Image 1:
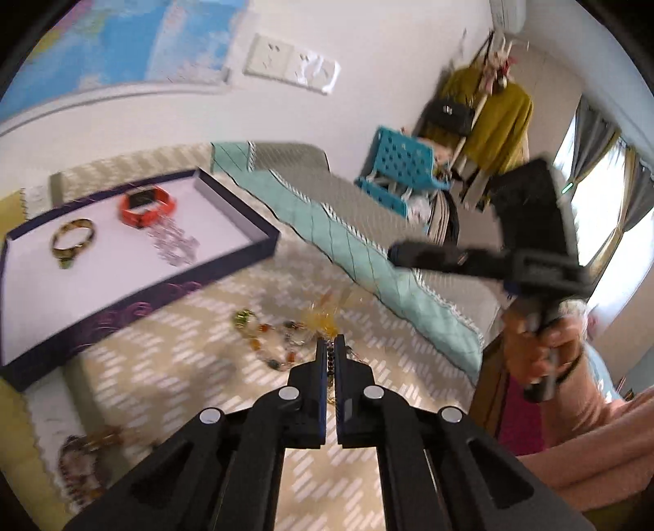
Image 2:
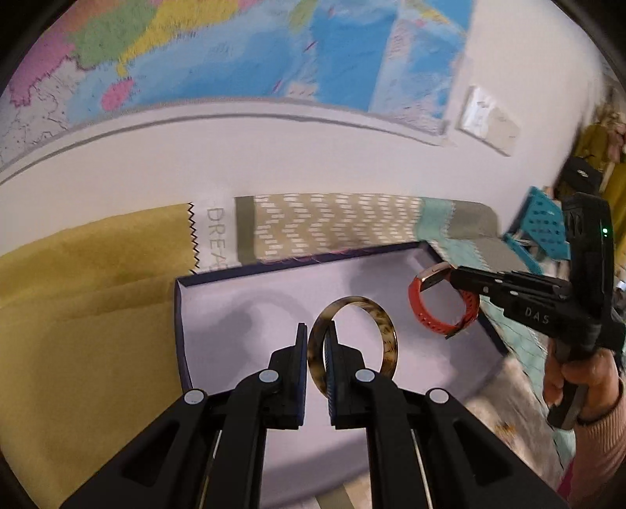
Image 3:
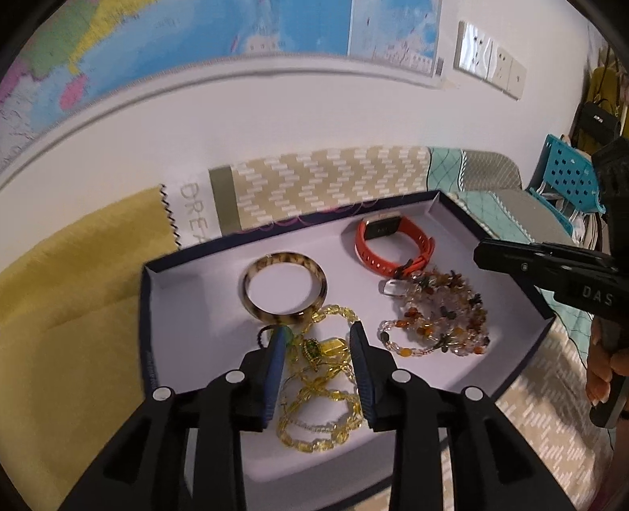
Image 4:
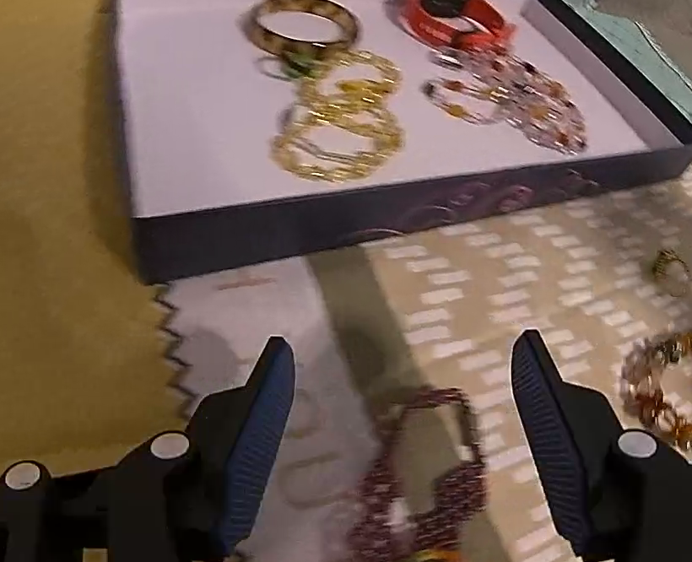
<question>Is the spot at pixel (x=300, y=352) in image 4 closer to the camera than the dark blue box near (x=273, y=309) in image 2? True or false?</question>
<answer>True.</answer>
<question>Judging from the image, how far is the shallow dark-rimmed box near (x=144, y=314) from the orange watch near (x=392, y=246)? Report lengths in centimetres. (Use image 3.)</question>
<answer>20.8</answer>
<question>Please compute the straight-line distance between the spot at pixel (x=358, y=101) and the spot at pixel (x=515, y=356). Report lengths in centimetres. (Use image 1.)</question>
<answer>73.0</answer>
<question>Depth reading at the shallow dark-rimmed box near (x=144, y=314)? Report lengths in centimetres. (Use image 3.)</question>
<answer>13.1</answer>
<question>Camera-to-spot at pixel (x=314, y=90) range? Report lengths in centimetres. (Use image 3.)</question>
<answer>21.7</answer>
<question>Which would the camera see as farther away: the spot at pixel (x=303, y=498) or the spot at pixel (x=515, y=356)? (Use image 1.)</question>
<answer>spot at pixel (x=515, y=356)</answer>
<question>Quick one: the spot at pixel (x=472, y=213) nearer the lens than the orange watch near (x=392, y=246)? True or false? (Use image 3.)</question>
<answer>False.</answer>
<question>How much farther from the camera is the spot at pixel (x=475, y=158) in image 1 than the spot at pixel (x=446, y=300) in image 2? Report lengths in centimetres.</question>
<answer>60.6</answer>
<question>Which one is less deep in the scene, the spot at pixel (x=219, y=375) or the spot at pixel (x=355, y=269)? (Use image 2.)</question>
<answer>spot at pixel (x=219, y=375)</answer>
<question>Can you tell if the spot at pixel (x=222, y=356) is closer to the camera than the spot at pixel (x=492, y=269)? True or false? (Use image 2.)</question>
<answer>True.</answer>
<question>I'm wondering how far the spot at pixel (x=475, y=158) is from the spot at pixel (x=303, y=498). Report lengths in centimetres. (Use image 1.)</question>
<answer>122.9</answer>
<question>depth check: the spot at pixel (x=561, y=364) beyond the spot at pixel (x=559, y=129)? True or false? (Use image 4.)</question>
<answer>False.</answer>
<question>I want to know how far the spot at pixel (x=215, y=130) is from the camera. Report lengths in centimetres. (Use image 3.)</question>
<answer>20.7</answer>
